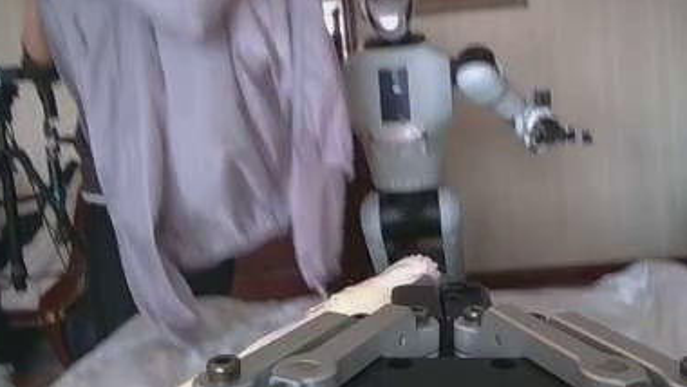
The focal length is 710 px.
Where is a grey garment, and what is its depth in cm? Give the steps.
Pixel: (197, 66)
Endpoints: (94, 154), (341, 82)
Apparent size = √((341 − 94)² + (154 − 82)²) = 257 px
Physical size ≈ 47.6 cm
Depth = focal length × physical size / apparent size = 710 × 47.6 / 257 = 131.5 cm
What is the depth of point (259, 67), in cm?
134.9
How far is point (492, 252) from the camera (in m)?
3.607
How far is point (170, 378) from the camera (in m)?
1.255
